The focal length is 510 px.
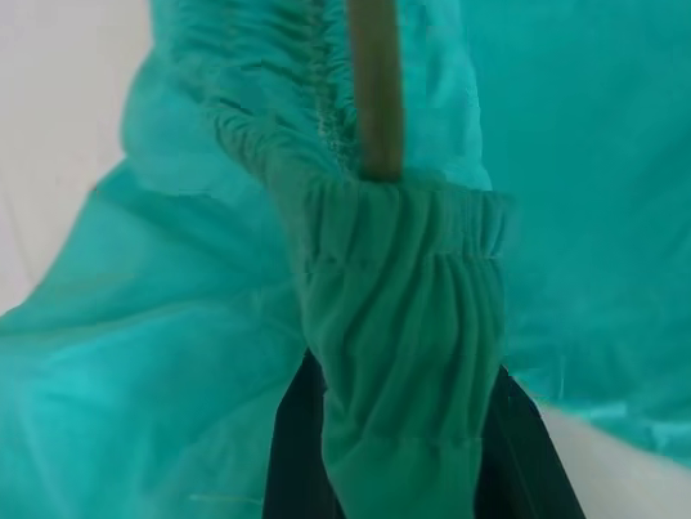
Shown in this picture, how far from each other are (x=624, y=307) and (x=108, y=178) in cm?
15.3

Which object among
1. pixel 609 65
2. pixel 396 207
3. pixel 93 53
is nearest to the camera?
pixel 396 207

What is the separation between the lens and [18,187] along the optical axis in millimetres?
215

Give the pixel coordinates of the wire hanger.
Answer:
(372, 58)

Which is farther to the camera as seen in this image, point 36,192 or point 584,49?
point 36,192

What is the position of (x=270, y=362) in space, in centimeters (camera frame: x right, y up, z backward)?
(-1.6, -2.2, -11.1)

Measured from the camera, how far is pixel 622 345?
4.96 inches

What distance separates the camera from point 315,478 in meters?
0.06

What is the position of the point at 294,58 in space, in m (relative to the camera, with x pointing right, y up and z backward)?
(-0.009, 0.037, -0.093)

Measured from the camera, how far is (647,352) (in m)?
0.12

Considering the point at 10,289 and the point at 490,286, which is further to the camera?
the point at 10,289

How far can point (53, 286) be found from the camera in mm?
164

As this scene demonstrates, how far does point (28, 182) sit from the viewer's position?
0.698ft

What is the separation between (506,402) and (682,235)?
0.09 meters

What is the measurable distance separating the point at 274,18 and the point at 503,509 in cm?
8.9

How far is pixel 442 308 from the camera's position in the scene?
0.06m

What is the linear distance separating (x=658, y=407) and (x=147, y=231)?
138 mm

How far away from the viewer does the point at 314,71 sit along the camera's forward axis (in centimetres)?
9.1
